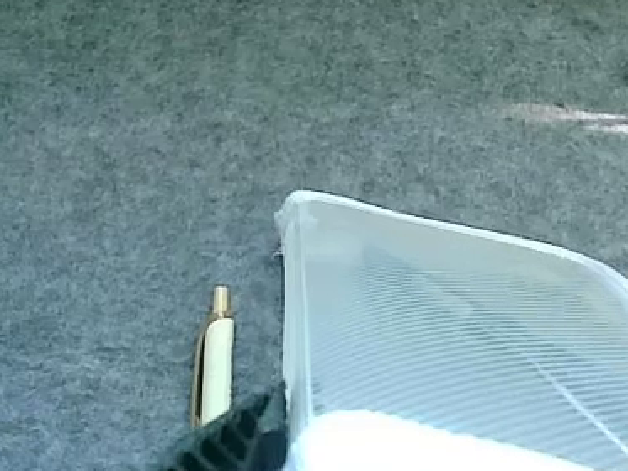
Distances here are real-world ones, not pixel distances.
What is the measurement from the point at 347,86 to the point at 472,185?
6.7 cm

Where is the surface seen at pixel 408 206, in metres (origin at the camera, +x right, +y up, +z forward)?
(0.037, 0.011, 0.301)

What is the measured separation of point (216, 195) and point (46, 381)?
0.094 m

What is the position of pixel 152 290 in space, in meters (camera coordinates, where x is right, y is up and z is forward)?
(-0.061, -0.021, 0.284)

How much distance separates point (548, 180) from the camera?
12.07 inches

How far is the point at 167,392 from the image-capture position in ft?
0.880

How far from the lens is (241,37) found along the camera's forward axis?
1.092ft

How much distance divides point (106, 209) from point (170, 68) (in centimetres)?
6.9

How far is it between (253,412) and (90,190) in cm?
19.8

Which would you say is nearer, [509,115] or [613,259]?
[613,259]

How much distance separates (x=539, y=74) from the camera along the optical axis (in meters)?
0.328

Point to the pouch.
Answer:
(497, 364)

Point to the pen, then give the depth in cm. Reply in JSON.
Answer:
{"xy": [214, 364], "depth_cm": 26.5}

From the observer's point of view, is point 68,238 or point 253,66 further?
point 253,66

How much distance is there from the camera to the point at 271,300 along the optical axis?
0.929 ft

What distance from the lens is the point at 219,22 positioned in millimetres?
335

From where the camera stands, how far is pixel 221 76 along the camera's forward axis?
32.4 centimetres

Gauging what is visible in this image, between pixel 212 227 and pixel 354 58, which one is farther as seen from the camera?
pixel 354 58

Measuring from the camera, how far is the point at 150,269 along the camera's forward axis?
0.944ft
